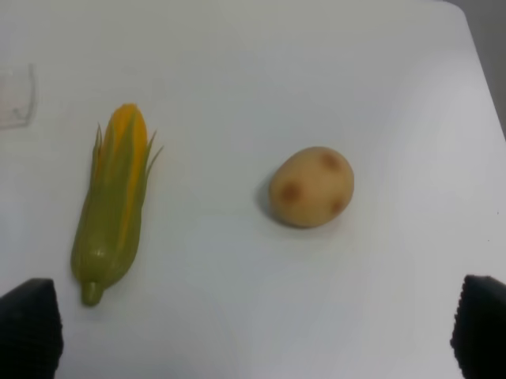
**By how much, and which way, is the potato off to the side of the gripper? Round it.**
right: 4 cm

**If the hand keeps moving straight where it points, how far until the fingertips are level with the potato? Round it.**
26 cm

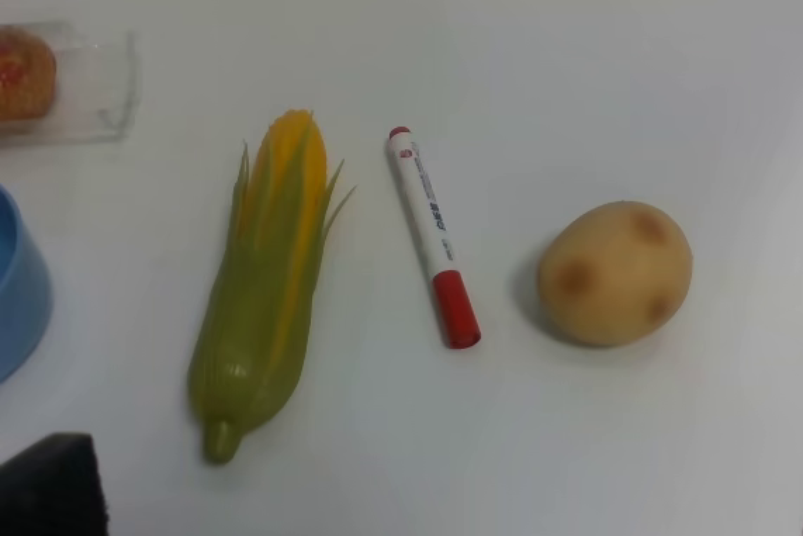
**If the hand keeps moving straight where it points, how far until the fingertips are level with the marker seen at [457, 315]? Round it.**
28 cm

